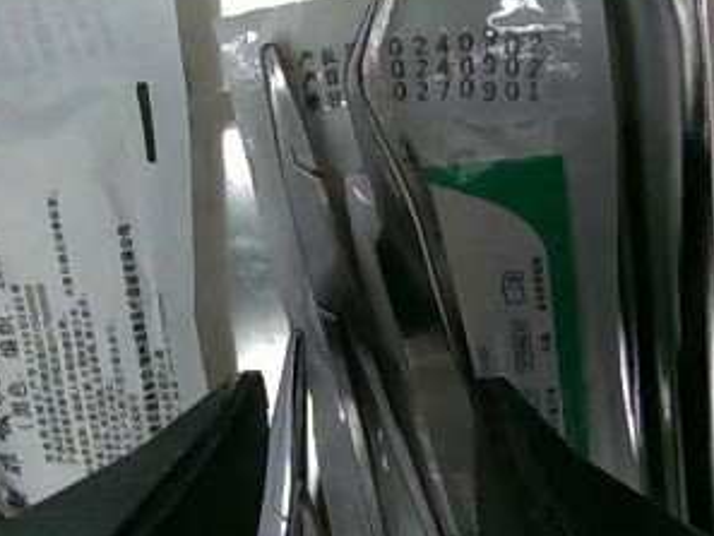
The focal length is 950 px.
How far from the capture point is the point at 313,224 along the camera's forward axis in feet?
0.507

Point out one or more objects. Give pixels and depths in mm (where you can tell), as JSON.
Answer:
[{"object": "clear packet", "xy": [518, 179]}, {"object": "white packet", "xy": [51, 277], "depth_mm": 165}]

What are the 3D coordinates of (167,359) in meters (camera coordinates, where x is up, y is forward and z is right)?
(-0.016, 0.167, -0.033)

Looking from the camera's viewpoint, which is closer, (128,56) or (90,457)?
(128,56)

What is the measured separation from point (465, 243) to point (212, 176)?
4.3 centimetres

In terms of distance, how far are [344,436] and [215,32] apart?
0.071m

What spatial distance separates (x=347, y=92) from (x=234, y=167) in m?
0.023

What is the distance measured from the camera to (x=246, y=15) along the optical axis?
14.7 cm

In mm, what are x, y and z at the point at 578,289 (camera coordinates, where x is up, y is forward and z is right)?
(-3, 147, 35)

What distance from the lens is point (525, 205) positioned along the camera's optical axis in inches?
5.72

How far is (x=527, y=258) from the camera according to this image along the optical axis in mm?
148

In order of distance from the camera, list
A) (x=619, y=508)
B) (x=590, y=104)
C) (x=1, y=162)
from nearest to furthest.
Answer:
(x=619, y=508), (x=590, y=104), (x=1, y=162)

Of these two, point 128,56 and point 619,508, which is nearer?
point 619,508

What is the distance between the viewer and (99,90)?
0.499 feet

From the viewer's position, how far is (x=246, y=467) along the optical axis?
126 mm

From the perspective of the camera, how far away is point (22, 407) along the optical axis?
0.175 m

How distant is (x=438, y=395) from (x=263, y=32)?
65mm

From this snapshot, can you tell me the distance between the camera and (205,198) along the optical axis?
158 mm
